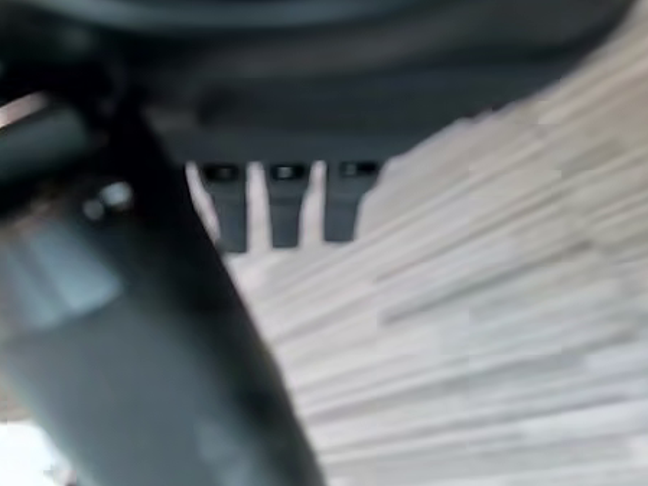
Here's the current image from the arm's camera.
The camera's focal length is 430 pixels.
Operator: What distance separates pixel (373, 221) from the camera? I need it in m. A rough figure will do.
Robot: Roughly 0.78 m.
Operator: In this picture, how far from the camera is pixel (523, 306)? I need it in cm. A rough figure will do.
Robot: Roughly 61 cm.
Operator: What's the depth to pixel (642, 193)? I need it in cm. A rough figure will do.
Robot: Roughly 53 cm.
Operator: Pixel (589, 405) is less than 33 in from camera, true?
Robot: Yes.
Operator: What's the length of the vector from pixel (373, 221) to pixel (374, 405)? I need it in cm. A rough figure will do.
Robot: Roughly 32 cm.
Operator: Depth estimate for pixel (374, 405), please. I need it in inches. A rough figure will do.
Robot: Roughly 30 in.
